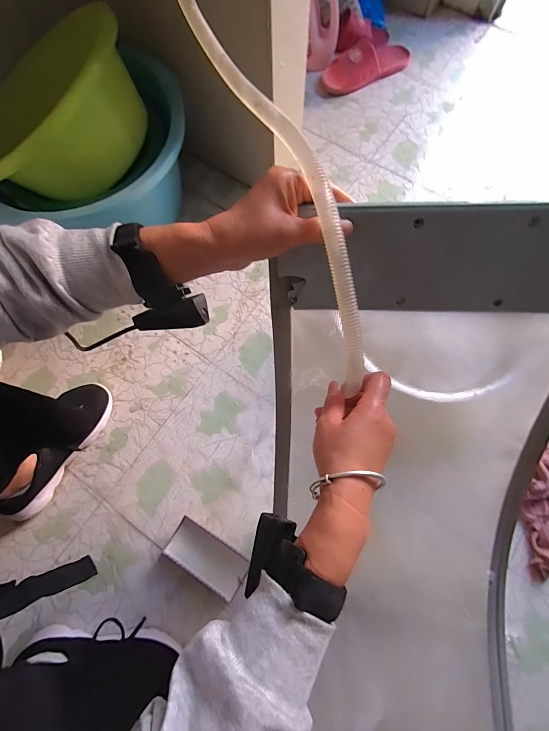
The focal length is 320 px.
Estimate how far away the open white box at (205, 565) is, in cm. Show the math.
Edges: (173, 533), (242, 583)
Actual size parallel to the image plane ≈ 13.6 cm
Size in the image = √((242 - 173)² + (583 - 533)²) = 85 px
Depth = focal length × actual size / size in the image = 320 × 13.6 / 85 = 51.2 cm
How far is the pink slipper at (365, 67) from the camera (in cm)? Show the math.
Edges: (322, 87), (407, 49)
Actual size parallel to the image plane ≈ 23.0 cm
Size in the image = √((407 - 322)² + (87 - 49)²) = 93 px
Depth = focal length × actual size / size in the image = 320 × 23.0 / 93 = 79.1 cm
